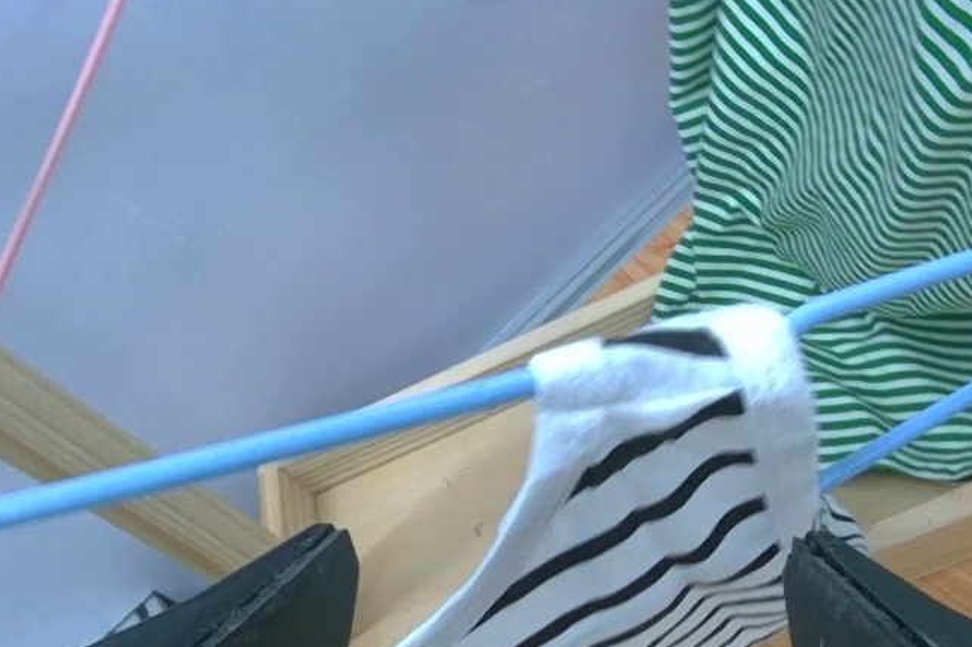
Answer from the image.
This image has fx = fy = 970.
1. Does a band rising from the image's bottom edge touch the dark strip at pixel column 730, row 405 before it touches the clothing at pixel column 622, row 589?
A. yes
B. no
B
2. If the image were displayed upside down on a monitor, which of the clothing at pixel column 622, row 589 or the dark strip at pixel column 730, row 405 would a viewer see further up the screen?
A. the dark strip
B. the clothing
B
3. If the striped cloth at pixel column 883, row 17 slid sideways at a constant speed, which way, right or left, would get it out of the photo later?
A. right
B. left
B
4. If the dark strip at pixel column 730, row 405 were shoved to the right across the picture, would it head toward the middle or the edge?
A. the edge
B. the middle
A
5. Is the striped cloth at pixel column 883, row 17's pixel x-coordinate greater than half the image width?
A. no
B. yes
B
